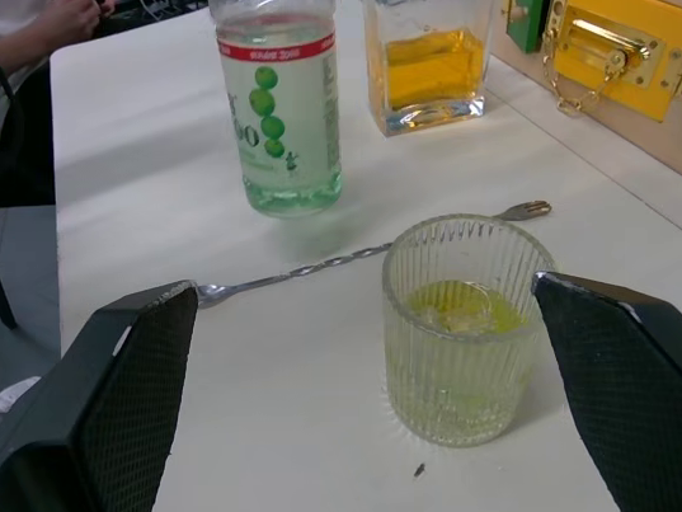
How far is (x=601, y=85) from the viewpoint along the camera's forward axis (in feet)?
1.264

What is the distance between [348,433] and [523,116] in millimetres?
326

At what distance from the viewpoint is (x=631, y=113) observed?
0.382m

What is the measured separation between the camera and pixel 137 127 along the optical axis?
1.579ft

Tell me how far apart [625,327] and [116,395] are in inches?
2.87

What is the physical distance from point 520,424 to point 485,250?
3.67 inches

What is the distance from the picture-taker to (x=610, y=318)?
0.079 meters

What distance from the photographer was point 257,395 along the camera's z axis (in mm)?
273

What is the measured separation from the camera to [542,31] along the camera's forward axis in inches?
17.08

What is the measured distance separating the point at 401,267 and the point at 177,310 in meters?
0.146

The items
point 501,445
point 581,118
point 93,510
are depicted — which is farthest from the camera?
point 581,118

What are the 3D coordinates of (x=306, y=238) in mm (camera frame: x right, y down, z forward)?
(-25, -13, 356)

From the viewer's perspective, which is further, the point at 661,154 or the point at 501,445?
the point at 661,154

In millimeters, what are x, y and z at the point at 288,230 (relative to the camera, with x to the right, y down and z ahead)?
(-39, -18, 364)

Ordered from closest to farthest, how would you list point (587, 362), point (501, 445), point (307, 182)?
point (587, 362) → point (501, 445) → point (307, 182)

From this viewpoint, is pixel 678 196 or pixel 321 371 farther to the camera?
pixel 678 196

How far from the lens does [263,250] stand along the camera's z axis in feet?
1.152

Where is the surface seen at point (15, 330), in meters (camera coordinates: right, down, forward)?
(-0.846, 0.195, 1.247)

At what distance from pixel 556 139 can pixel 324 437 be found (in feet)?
1.011

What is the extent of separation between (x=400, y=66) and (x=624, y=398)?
36.8 cm

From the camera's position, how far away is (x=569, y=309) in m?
0.093

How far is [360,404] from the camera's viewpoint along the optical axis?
26.7cm

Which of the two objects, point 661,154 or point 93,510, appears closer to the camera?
point 93,510
